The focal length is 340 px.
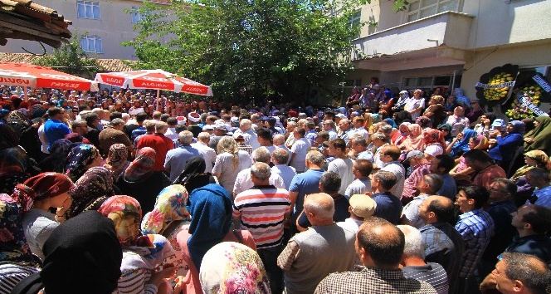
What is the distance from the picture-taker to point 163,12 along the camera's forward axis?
15.9m

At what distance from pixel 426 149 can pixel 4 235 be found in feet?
17.7

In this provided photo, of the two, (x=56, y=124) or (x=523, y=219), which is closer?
(x=523, y=219)

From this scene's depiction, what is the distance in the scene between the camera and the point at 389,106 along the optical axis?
437 inches

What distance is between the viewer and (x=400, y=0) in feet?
30.6

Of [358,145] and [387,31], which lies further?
[387,31]

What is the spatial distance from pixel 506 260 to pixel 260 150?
9.42 feet

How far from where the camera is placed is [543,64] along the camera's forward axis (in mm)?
8250

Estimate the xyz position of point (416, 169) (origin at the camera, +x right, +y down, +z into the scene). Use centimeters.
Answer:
(199, 32, 486)

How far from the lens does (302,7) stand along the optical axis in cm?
1412

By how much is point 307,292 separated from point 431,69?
1132 centimetres

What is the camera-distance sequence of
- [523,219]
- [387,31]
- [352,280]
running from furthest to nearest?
[387,31], [523,219], [352,280]

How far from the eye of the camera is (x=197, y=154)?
520 centimetres

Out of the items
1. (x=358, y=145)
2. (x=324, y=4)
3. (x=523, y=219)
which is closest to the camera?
(x=523, y=219)

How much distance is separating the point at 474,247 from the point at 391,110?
8305 millimetres

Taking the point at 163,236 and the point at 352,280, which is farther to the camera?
the point at 163,236

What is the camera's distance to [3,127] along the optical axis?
13.9 feet

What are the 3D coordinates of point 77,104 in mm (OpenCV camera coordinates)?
(-7220, -1559, 12547)

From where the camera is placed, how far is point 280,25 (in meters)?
13.6

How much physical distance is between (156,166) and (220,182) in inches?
43.8

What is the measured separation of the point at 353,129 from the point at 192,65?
9.46 m

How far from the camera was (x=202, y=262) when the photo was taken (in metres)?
1.92

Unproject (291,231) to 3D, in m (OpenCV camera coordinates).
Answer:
(0.21, 1.07, 4.38)
